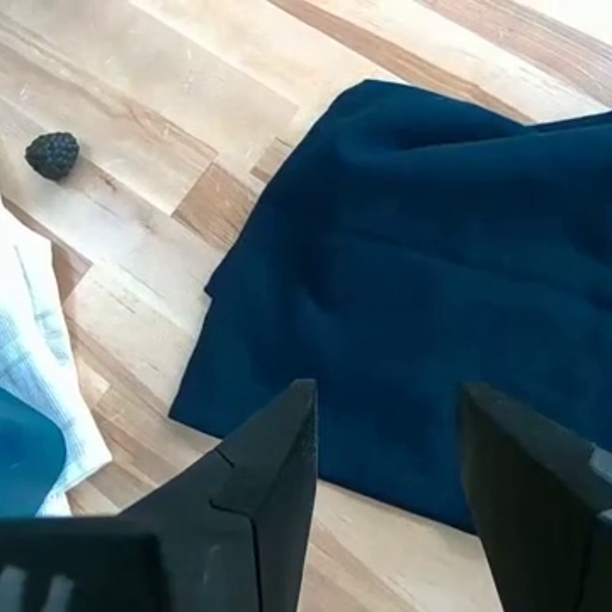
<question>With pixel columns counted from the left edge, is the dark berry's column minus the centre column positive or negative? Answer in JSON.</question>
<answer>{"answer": "negative"}</answer>
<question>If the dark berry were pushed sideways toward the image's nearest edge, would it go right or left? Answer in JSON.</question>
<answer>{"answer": "left"}</answer>
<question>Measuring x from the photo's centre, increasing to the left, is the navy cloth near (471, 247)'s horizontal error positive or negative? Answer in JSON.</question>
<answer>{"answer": "negative"}</answer>
